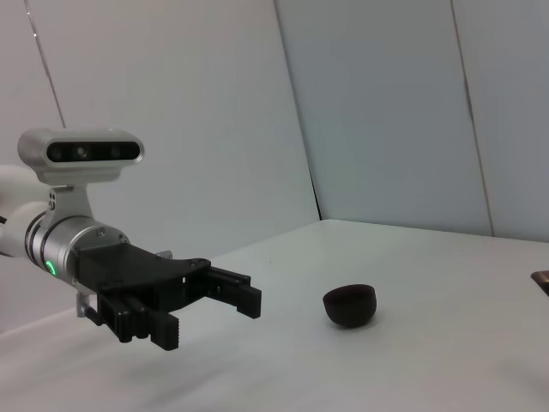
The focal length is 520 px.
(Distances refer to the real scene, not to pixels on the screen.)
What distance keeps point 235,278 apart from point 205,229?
1.759 ft

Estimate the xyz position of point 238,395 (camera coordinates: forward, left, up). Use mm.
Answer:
(426, 34, -153)

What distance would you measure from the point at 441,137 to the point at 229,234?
16.13 inches

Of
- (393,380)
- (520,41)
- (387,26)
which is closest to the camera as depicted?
(393,380)

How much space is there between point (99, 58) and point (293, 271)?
446mm

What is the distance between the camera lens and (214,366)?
1.596ft

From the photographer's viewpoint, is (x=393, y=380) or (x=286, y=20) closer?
(x=393, y=380)

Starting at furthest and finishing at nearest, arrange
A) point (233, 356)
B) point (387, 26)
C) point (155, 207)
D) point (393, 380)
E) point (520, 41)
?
point (155, 207), point (387, 26), point (520, 41), point (233, 356), point (393, 380)

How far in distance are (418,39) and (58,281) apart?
626 mm

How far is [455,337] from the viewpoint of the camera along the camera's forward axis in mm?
439

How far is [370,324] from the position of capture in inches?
19.77

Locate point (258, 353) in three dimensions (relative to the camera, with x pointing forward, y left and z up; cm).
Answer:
(49.3, 2.1, -13.8)

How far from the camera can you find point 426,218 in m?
0.777

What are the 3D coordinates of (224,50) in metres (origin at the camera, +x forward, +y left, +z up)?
(0.905, 0.097, 0.272)

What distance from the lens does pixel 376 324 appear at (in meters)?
0.497

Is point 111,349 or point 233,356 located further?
point 111,349

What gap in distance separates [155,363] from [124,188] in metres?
0.389

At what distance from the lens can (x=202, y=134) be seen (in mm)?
898

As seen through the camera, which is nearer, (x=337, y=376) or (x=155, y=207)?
(x=337, y=376)

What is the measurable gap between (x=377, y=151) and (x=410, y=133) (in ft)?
0.278

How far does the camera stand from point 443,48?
658 mm

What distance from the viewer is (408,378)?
0.394 metres

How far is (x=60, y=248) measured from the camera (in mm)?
409
